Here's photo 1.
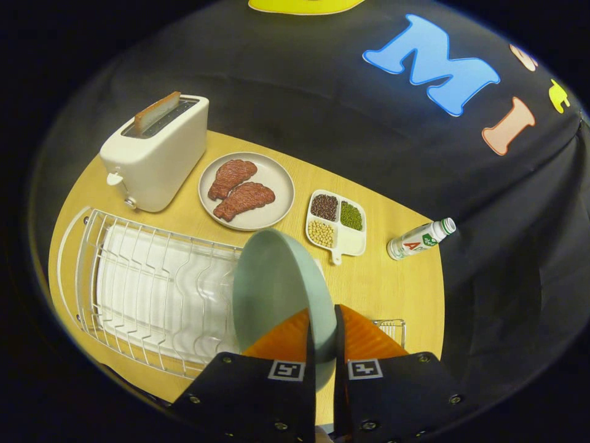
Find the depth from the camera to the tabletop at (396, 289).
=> 44.0 cm
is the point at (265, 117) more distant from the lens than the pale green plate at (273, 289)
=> yes
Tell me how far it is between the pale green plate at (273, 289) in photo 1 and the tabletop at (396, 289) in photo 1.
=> 37.9 cm
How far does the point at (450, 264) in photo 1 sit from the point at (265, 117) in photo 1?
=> 107.5 cm
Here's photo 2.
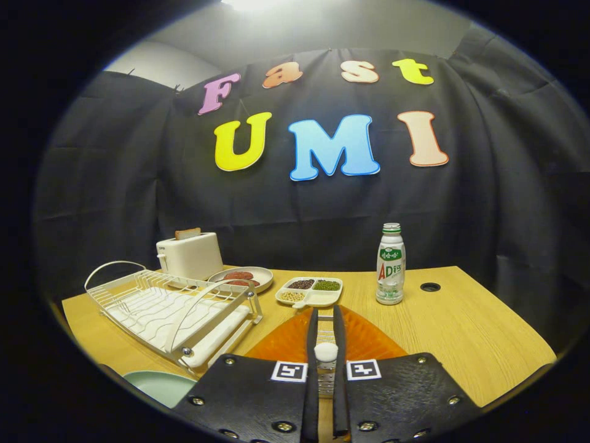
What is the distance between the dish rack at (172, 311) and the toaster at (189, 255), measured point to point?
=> 23.3 cm
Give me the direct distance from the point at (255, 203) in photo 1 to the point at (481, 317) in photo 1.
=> 111.6 cm
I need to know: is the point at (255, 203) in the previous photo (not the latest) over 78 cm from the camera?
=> no
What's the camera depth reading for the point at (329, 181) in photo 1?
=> 54.3 cm
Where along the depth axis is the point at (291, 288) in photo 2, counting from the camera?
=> 48.7 cm
